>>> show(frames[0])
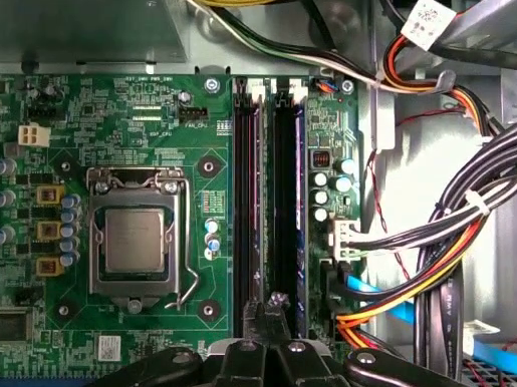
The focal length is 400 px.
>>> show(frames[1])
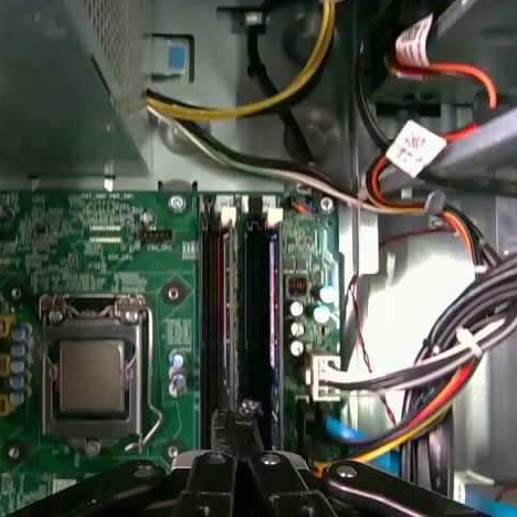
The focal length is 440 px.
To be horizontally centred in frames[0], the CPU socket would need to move right.
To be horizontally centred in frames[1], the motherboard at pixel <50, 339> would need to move right.
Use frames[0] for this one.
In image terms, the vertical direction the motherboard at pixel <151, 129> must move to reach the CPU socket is down.
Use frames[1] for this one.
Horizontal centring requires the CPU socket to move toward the right.
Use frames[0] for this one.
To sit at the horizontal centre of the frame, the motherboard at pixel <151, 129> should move right.
